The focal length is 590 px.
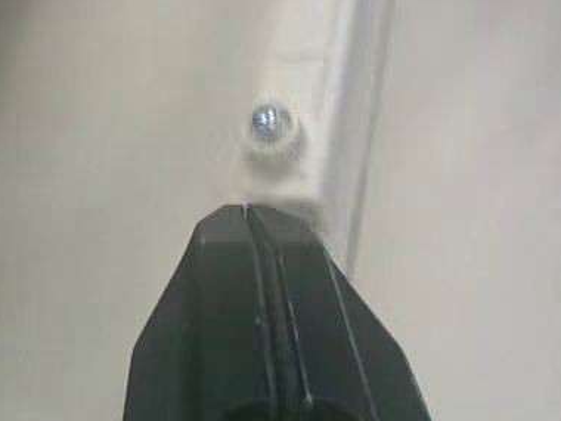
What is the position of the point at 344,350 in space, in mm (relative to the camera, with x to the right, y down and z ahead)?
(7, 15, 64)

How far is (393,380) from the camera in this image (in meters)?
0.06

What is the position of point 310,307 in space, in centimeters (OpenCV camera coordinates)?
(0.3, 1.1, 6.7)

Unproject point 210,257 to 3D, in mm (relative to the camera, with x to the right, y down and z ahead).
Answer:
(-9, 6, 72)

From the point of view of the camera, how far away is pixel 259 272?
0.07 m

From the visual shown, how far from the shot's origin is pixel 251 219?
0.273 ft

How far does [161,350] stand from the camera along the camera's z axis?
6.6 cm

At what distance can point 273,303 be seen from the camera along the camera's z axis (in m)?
0.07

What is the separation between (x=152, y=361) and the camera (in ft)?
0.22

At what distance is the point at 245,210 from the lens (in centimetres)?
8.8

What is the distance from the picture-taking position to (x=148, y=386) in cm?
6.3

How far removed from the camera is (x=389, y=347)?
0.223 ft
